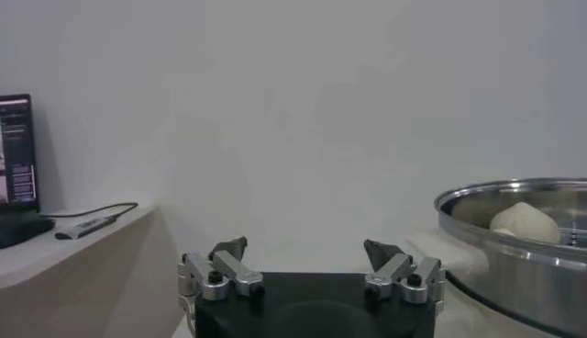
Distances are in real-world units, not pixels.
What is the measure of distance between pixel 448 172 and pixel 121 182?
2.353ft

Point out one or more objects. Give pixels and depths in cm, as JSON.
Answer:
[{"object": "baozi", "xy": [522, 222], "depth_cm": 38.6}]

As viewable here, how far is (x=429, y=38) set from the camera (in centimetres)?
62.0

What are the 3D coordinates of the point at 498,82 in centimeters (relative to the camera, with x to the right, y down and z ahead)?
(42.7, -18.4, 62.6)

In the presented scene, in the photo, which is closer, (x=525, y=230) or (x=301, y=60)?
(x=525, y=230)

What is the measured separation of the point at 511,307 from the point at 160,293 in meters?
0.679

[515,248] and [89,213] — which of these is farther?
[89,213]

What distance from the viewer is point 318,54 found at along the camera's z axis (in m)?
0.627

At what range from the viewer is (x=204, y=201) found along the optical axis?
665mm

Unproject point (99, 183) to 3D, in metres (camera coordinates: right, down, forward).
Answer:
(-0.434, 0.028, 0.665)

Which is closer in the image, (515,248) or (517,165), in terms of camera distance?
(515,248)

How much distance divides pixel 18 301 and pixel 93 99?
0.506 m

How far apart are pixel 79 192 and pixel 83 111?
17.9cm

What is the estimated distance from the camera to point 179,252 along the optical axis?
679 millimetres

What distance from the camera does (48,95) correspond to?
649 millimetres

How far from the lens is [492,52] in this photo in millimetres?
620

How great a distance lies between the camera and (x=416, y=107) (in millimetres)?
636

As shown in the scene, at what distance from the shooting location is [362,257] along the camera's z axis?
67.2 cm
